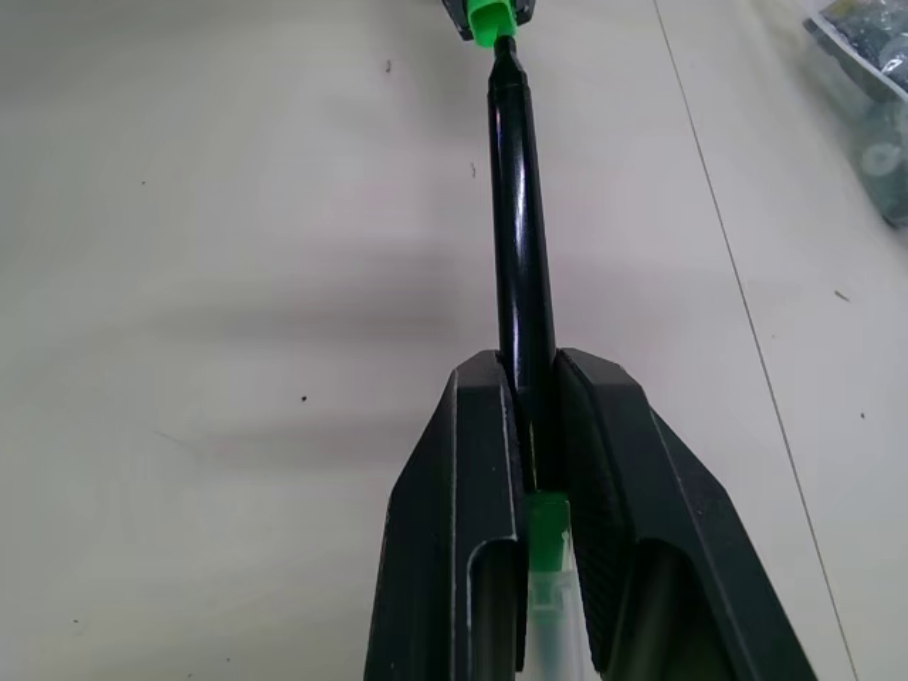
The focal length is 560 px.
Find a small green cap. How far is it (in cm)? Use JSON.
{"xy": [493, 21], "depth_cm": 12.1}
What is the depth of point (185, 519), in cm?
15.9
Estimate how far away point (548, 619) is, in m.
0.08
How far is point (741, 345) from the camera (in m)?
0.29
